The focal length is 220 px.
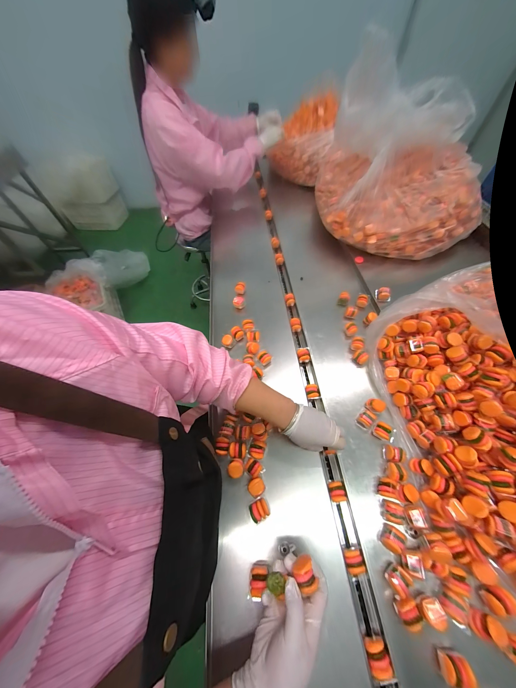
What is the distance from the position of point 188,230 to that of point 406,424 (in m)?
1.20

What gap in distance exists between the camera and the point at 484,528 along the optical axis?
35.8cm

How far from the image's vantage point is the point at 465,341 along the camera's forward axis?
46.3 cm

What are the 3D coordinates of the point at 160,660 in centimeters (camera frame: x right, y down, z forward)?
(-8.1, 26.4, 18.3)

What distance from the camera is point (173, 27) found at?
2.187ft

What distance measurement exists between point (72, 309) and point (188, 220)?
40.57 inches

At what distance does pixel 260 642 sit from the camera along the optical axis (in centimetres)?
27.9

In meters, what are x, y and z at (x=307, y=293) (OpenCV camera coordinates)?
(0.270, -0.278, 1.199)

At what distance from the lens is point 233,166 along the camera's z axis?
2.912 ft

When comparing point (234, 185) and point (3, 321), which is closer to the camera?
point (3, 321)

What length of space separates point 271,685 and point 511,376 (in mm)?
588

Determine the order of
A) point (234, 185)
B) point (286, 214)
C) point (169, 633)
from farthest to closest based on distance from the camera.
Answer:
1. point (286, 214)
2. point (234, 185)
3. point (169, 633)

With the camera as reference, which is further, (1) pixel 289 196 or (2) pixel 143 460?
(1) pixel 289 196

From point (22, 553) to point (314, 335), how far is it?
0.59 metres

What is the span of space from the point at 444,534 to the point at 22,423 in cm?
58.5

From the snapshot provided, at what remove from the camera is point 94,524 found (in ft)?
0.56

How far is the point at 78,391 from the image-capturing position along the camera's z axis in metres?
0.19

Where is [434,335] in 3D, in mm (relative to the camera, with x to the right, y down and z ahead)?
(393, -20, 489)

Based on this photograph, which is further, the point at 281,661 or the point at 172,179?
the point at 172,179

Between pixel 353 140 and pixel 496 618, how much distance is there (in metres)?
1.09

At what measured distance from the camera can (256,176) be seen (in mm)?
1167

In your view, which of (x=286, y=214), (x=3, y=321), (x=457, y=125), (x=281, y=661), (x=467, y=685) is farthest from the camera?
(x=286, y=214)

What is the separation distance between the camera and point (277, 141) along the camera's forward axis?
35.68 inches
